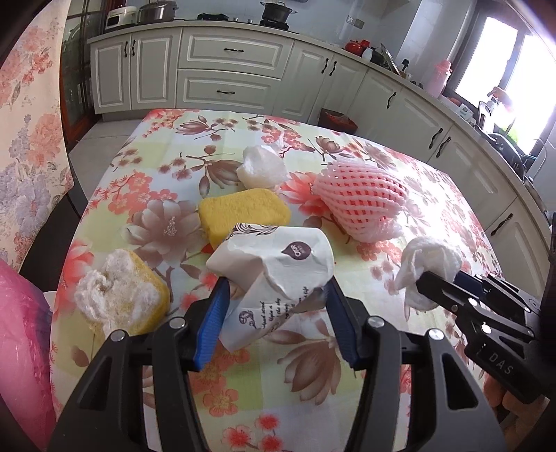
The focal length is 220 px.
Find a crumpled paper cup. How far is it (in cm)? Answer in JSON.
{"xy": [274, 274], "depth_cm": 10.1}
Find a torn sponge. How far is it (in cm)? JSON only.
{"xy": [117, 298], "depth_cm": 10.5}
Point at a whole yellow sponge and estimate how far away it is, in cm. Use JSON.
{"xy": [243, 212], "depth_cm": 16.3}
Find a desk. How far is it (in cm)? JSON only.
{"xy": [146, 167], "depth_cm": 20.8}
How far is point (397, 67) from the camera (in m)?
1.061
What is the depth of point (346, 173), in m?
0.195
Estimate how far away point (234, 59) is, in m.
1.060
